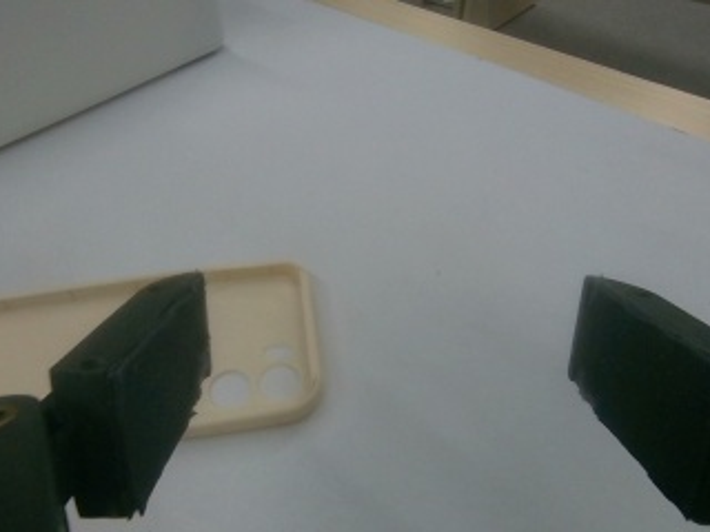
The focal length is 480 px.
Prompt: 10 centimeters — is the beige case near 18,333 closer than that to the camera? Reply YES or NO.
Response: NO.

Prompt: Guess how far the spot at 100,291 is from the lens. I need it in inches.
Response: 9.2 inches.

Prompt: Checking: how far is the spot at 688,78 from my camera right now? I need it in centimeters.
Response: 164.8 centimeters.

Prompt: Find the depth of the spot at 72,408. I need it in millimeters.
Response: 65 millimeters.

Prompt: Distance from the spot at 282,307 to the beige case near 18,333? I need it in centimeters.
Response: 12.4 centimeters.

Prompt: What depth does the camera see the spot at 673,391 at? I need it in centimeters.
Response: 7.1 centimeters.

